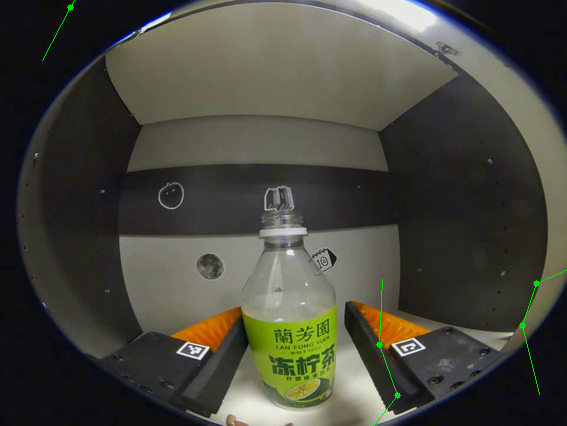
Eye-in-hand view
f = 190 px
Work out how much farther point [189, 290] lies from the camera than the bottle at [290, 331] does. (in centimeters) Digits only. 14.8
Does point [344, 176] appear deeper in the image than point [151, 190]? Yes
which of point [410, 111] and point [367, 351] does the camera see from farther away point [410, 111]
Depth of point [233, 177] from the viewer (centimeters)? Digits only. 26.2
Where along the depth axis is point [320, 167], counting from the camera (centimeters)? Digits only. 28.8
